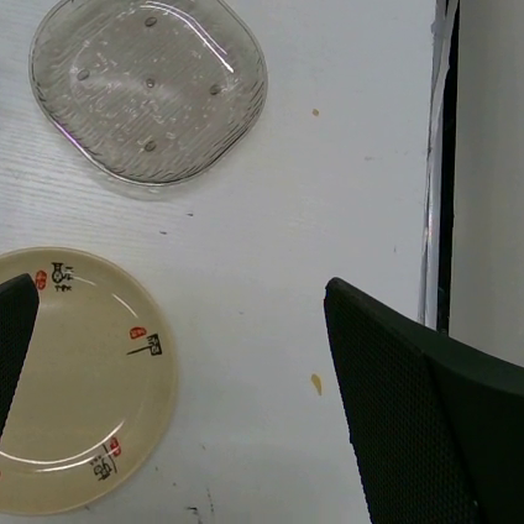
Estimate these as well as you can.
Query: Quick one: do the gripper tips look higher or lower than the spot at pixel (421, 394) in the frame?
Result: higher
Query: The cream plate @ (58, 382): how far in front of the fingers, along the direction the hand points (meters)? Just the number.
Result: 0.034
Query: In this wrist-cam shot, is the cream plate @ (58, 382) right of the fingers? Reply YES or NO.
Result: NO
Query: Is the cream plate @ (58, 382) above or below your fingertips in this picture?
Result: below
